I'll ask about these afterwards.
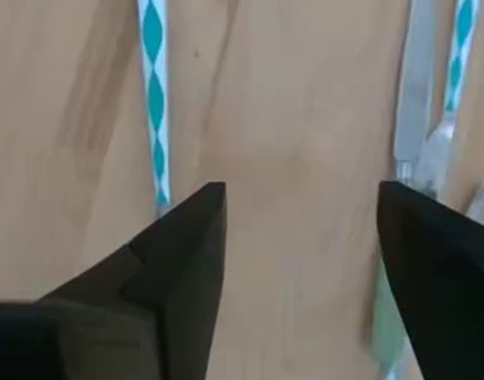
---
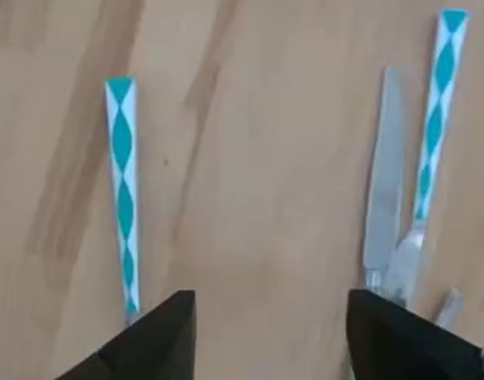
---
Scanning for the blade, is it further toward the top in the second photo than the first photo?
No.
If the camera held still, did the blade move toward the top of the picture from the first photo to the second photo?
No.
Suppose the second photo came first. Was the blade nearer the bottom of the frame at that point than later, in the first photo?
Yes.
